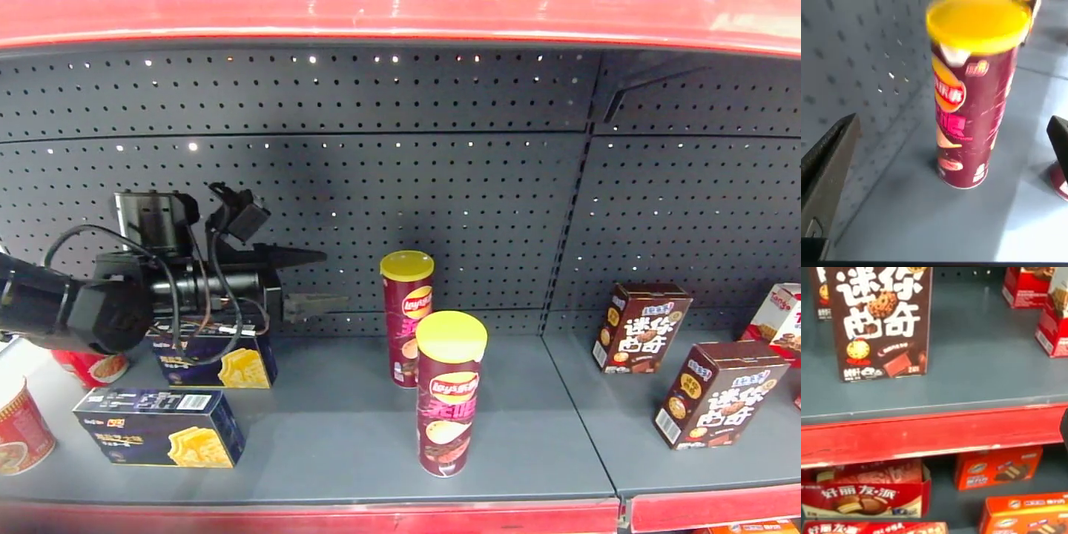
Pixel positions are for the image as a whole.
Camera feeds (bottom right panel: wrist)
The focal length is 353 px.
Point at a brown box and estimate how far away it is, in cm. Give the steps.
Location: (867, 304)
Edges: (831, 308), (929, 308)
Apparent size = 929 - 831 = 98 px
Actual size ≈ 8.8 cm
Distance = focal length · actual size / apparent size = 353 · 8.8 / 98 = 31.7 cm
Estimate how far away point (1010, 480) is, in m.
0.79
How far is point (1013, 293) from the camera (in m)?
0.49
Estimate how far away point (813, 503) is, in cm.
65.9
